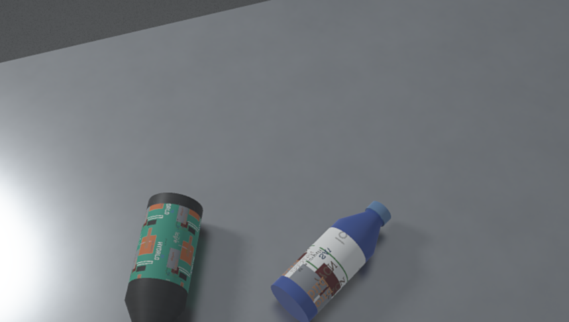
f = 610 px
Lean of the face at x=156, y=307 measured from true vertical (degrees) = 55°
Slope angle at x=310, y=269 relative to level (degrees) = 7°
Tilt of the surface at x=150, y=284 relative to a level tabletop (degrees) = 0°
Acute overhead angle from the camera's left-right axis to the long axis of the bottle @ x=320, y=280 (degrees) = 46°
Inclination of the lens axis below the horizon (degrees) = 56°
